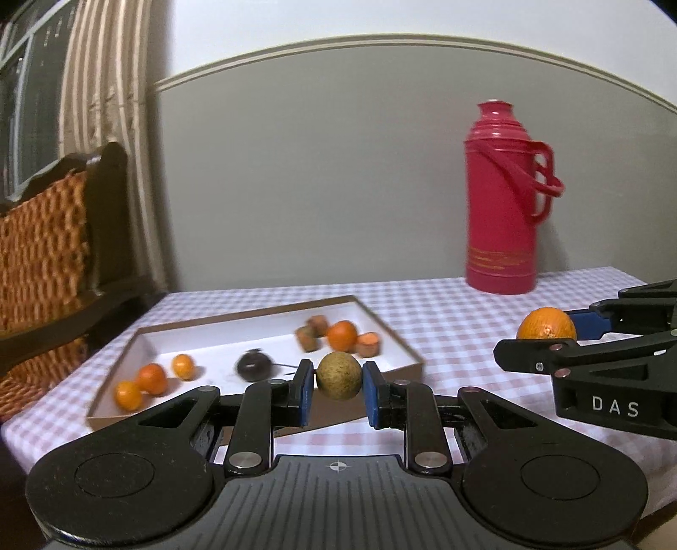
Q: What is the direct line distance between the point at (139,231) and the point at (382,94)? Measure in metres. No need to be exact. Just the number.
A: 0.65
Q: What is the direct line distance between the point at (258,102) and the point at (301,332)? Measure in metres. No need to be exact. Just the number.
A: 0.53
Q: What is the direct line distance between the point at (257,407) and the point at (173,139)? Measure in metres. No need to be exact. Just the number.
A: 0.79
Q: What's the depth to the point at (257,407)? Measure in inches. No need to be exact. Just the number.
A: 3
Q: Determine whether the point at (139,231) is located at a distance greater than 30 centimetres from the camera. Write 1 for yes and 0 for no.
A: 1
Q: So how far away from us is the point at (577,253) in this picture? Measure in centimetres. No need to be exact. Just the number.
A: 64
